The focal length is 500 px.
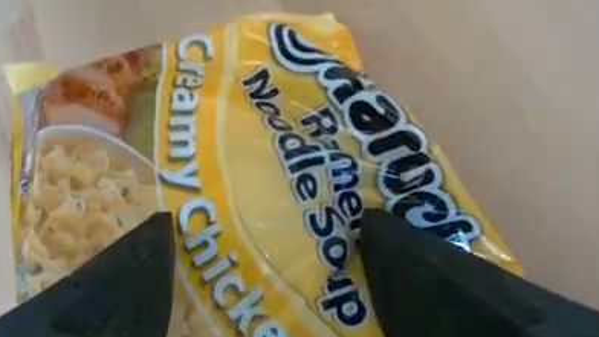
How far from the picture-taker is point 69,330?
5.5 centimetres

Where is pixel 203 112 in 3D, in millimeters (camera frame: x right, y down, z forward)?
(-23, -14, 118)

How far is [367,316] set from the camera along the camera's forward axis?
10.4 cm

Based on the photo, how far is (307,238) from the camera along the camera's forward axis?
0.353 ft

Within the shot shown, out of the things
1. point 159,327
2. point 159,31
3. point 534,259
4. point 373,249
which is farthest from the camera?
point 159,31

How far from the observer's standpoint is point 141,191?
0.113m

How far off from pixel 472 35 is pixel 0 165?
0.562ft

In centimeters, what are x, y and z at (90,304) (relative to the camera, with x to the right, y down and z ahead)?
(-2.7, 1.8, 6.2)

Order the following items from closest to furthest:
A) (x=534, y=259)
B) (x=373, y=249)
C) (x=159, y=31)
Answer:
(x=373, y=249), (x=534, y=259), (x=159, y=31)

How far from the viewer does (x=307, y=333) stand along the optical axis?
103mm

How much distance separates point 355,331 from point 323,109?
1.92 inches

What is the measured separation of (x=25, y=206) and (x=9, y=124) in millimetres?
89

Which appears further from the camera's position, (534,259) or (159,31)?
(159,31)

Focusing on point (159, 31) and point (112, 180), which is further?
point (159, 31)

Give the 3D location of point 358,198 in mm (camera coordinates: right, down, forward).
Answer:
(12, 6, 109)

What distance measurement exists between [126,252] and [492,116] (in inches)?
3.97

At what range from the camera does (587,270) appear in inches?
4.83

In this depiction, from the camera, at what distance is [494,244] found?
105 millimetres

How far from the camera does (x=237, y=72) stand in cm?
12.1

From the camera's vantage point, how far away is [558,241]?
12.5cm

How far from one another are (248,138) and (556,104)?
3.08 inches

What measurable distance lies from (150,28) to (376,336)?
133 mm

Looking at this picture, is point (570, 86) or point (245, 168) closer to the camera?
point (245, 168)
